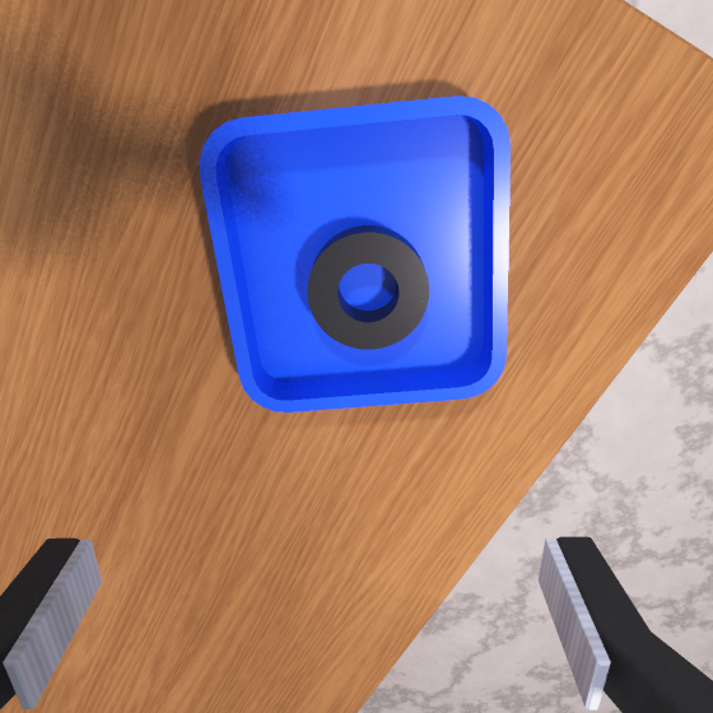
(1) How much extra depth does pixel (648,512) have over pixel (325,492)?
[A] 1.659 m
[B] 3.388 m
[C] 0.812 m
Solution: C
(2) Range to the tray @ (340,191)?
[A] 0.151 m
[B] 0.284 m
[C] 0.081 m
Solution: B
(3) Depth estimate for pixel (106,134), please.
[A] 0.514 m
[B] 0.955 m
[C] 1.775 m
[D] 0.277 m
Solution: D
(4) Of pixel (681,516) and pixel (152,131), is the latter farther from the camera?
[A] No
[B] Yes
Solution: A
(5) Estimate the distance that separates pixel (648,512) and the tray @ (340,191).
[A] 1.171 m
[B] 0.574 m
Solution: A
(6) Quick sanity check: pixel (646,211) more than 0.21 m out from the camera?
[A] Yes
[B] No
Solution: A
(7) So how far away from us is pixel (532,326) in this picture?
[A] 1.199 m
[B] 0.316 m
[C] 0.616 m
[D] 2.335 m
Solution: B
